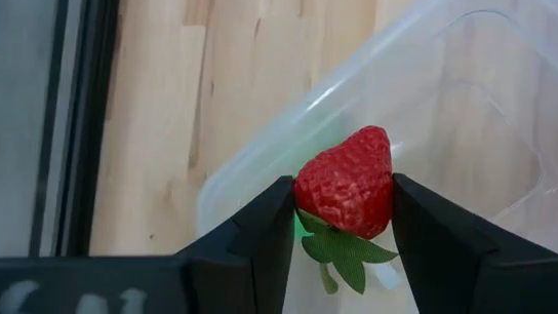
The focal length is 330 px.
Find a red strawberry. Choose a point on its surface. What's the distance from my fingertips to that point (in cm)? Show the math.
Where the fingertips would meet: pixel (341, 191), depth ≈ 11.0 cm
Red strawberry: pixel (344, 187), depth ≈ 9.3 cm
Ahead = object depth − fingertip depth = 9.3 − 11.0 = -1.7 cm
Right of the fingertips ≈ -0.1 cm
Down from the fingertips ≈ -0.4 cm
Distance = √(ahead² + right² + down²) = √((-1.7)² + (-0.1)² + (-0.4)²) = 1.7 cm
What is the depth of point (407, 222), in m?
0.089
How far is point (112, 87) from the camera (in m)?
0.295
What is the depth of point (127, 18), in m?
0.293
